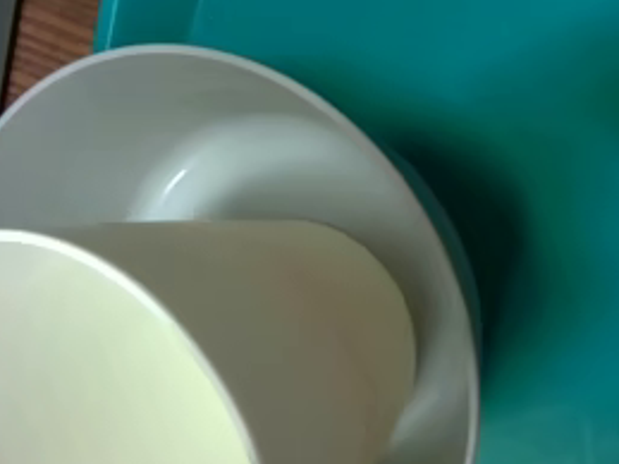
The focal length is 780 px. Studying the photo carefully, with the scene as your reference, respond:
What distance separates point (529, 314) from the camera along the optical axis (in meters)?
0.166

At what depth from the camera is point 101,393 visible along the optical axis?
143 millimetres

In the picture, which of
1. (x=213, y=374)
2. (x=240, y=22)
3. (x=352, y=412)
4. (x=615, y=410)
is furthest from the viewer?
(x=240, y=22)

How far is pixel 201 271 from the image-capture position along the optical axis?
0.355 ft

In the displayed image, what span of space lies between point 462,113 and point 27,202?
3.79 inches

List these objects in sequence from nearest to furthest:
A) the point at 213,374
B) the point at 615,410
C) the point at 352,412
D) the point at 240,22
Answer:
the point at 213,374 < the point at 352,412 < the point at 615,410 < the point at 240,22

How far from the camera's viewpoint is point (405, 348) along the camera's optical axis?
151mm

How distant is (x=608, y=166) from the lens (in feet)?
0.508

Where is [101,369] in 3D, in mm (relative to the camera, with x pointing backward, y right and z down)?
(-142, -37, 25)

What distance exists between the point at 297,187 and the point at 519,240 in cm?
5.2

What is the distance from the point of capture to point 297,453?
0.102 m

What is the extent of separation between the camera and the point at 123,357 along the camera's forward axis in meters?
0.144

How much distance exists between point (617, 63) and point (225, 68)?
0.077 metres

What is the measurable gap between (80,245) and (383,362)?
60 millimetres

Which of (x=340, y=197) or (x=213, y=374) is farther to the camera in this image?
(x=340, y=197)

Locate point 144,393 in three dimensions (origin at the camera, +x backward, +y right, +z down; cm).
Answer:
(-14.6, -3.0, 3.0)

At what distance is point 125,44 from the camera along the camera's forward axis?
19.0 cm

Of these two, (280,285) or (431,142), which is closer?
(280,285)

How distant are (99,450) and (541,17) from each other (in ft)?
0.393

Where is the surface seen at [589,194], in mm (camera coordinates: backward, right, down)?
(-157, 58, -8)

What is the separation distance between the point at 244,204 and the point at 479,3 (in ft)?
0.230

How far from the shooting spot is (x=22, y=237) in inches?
4.14

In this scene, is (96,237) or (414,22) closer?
(96,237)
